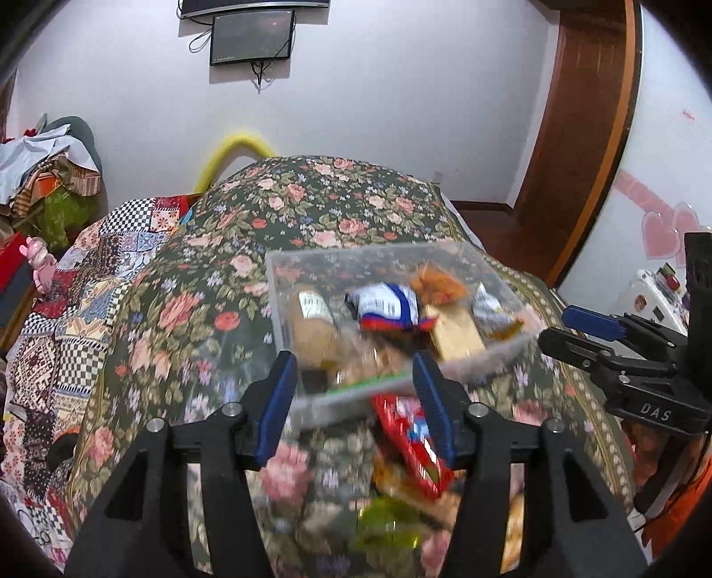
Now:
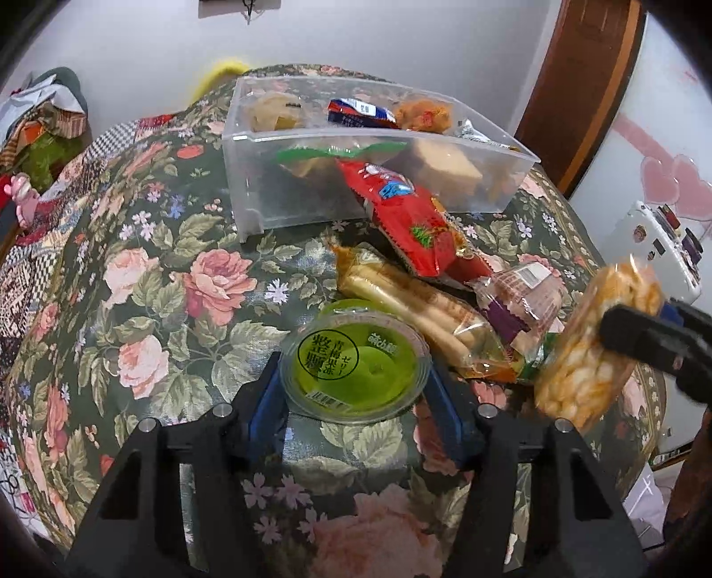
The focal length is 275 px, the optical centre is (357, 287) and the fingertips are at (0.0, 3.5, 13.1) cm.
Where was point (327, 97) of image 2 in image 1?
[354, 286]
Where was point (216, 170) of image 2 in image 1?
[257, 351]
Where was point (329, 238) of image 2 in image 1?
[364, 432]
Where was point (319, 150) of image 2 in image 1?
[358, 386]
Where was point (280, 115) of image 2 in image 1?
[324, 357]
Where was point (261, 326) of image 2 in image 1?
[324, 504]
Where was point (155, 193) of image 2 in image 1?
[205, 374]
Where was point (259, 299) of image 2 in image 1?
[319, 486]
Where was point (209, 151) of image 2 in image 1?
[245, 321]
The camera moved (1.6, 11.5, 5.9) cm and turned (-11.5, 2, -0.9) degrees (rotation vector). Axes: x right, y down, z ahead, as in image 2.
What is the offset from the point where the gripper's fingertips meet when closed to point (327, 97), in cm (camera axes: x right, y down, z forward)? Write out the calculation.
Same point in image 1: (354, 286)
Lens distortion: too large to triangulate
Depth by eye ~ 23.0 cm
Right of the camera ~ -3.1 cm
Down from the camera ~ -19.4 cm
From the fingertips = (right, down, depth) - fingertips = (-3.1, -19.4, 23.0) - (0.0, 3.5, 13.1) = (-3.1, -22.9, 9.9) cm
Between the fingers? no
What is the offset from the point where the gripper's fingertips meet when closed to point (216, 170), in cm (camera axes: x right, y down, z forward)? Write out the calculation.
Same point in image 1: (257, 351)
Lens distortion: too large to triangulate
Depth by eye ~ 20.8 cm
Right of the camera ~ -12.8 cm
Down from the camera ~ -10.5 cm
From the fingertips = (right, down, depth) - fingertips = (-12.8, -10.5, 20.8) - (0.0, 3.5, 13.1) = (-12.8, -14.0, 7.7) cm
Between the fingers? no
